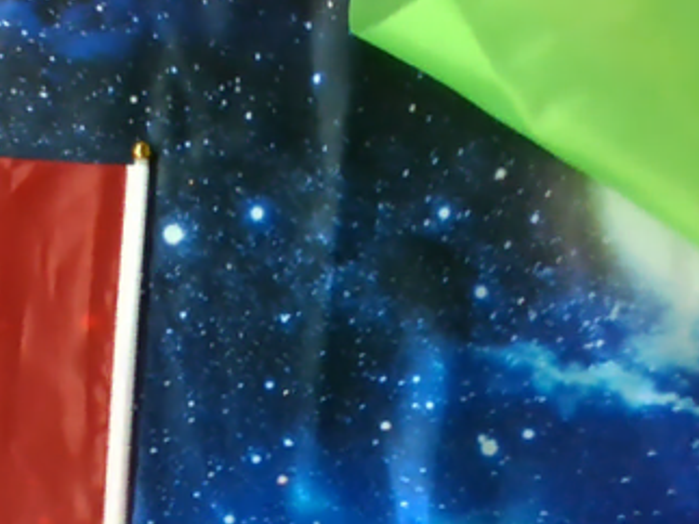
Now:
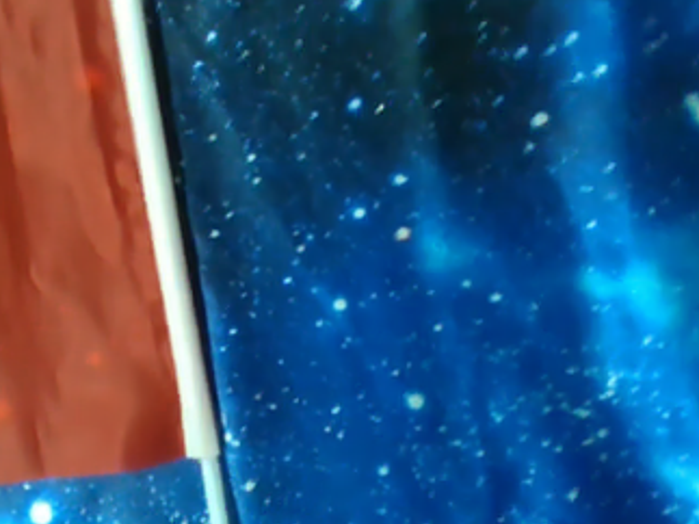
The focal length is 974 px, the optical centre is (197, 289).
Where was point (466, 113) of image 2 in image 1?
[339, 409]
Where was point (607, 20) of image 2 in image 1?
[439, 374]
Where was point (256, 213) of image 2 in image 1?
[185, 442]
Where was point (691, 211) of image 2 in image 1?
[468, 509]
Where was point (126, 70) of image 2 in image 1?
[117, 323]
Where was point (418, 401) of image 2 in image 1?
out of view
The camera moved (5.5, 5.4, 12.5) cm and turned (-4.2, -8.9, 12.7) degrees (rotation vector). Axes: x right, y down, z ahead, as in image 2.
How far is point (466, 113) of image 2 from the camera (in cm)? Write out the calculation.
Match in image 1: (339, 409)
Lens distortion: small
Corrected for the turn = (339, 409) rotated by (4.2, 8.9, -12.7) degrees = (512, 288)
Parallax in y = 288 - 113 = 175 px
Pixels from centre = 288 - 289 = -1 px
Depth = (focal length * move down - pixels from centre * move ahead) / parallax = (974 * 5.4 - (-1) * 12.5) / 175 = (5259.6 - (-12.5)) / 175 = 5272.1 / 175 = 30.1 cm
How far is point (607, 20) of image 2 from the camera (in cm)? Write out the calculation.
Match in image 1: (439, 374)
Lens distortion: small
Corrected for the turn = (439, 374) rotated by (4.2, 8.9, -12.7) degrees = (611, 230)
Parallax in y = 230 - 20 = 210 px
Pixels from centre = 230 - 289 = -59 px
Depth = (focal length * move down - pixels from centre * move ahead) / parallax = (974 * 5.4 - (-59) * 12.5) / 210 = (5259.6 - (-737.5)) / 210 = 5997.1 / 210 = 28.6 cm
